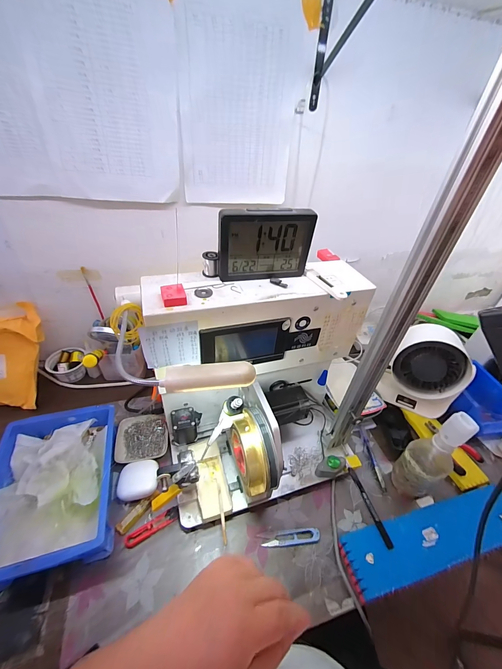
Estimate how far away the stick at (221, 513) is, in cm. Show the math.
Edges: (218, 481), (225, 547)
True span ≈ 10.9 cm
Apparent span = sqrt((225 - 218)^2 + (547 - 481)^2) = 66 px
Focal length ≈ 280 px
Distance from the camera = focal length * true span / apparent span = 280 * 10.9 / 66 = 46.2 cm
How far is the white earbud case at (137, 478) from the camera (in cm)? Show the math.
Edges: (137, 461), (137, 500)
True span ≈ 7.1 cm
Apparent span = 500 - 461 = 39 px
Distance from the camera = focal length * true span / apparent span = 280 * 7.1 / 39 = 51.0 cm
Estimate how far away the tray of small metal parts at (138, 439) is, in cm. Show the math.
Edges: (115, 439), (168, 439)
True span ≈ 10.8 cm
Apparent span = 168 - 115 = 53 px
Distance from the camera = focal length * true span / apparent span = 280 * 10.8 / 53 = 57.1 cm
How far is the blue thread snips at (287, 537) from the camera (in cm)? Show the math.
Edges: (261, 543), (320, 535)
True span ≈ 10.0 cm
Apparent span = sqrt((320 - 261)^2 + (543 - 535)^2) = 60 px
Distance from the camera = focal length * true span / apparent span = 280 * 10.0 / 60 = 46.7 cm
